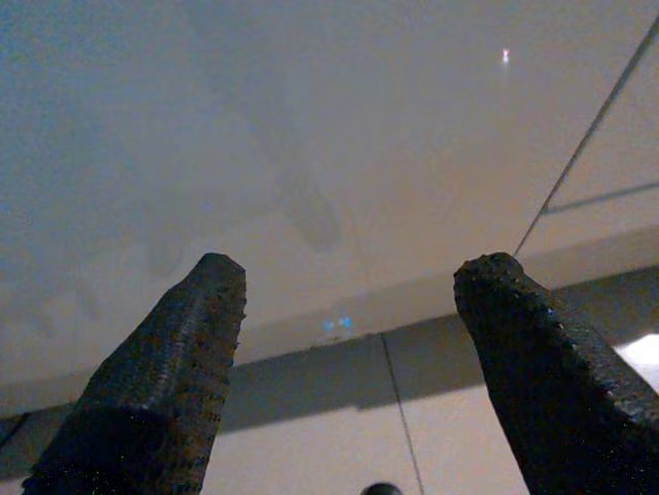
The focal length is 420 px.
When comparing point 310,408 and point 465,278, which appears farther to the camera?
point 310,408

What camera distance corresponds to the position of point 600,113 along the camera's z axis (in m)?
0.25

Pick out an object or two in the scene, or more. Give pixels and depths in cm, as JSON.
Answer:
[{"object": "white cabinet fronts", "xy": [310, 155], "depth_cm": 22.5}]

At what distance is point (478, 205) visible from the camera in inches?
12.28

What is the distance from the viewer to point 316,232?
0.984ft

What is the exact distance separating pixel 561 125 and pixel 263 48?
0.615ft

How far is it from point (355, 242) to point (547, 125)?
6.06 inches

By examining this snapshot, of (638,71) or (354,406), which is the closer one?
(638,71)

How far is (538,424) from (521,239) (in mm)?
351

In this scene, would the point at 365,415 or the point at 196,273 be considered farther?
the point at 365,415

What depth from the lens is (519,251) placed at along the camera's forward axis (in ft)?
1.35

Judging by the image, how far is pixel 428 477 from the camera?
578mm

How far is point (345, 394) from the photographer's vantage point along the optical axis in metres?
0.65

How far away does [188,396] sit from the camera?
64 millimetres

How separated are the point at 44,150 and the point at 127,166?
0.03 metres

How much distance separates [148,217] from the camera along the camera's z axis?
24.3cm

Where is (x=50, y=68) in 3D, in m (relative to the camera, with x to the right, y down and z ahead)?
(-0.104, -0.064, 0.153)

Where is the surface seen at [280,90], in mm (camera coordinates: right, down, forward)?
(-22, -67, 183)
